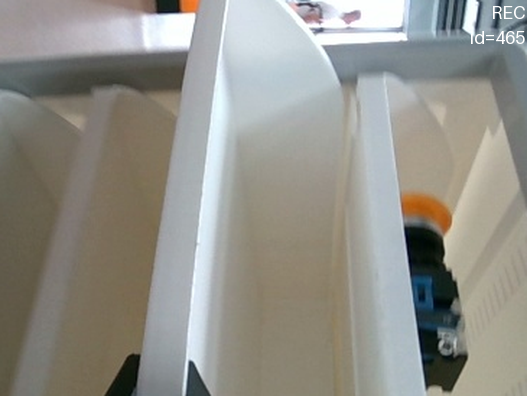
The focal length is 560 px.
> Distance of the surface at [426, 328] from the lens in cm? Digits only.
22.2
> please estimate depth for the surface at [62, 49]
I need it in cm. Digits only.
42.1
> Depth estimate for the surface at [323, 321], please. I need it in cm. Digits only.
33.7
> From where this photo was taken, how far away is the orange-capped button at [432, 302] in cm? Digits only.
23.0
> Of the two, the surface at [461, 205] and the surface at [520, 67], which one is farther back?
surface at [461, 205]
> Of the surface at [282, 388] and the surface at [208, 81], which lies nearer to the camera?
surface at [208, 81]
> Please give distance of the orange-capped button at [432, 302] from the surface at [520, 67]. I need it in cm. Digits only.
11.7
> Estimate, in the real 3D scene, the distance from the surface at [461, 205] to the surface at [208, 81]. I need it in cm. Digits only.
20.0
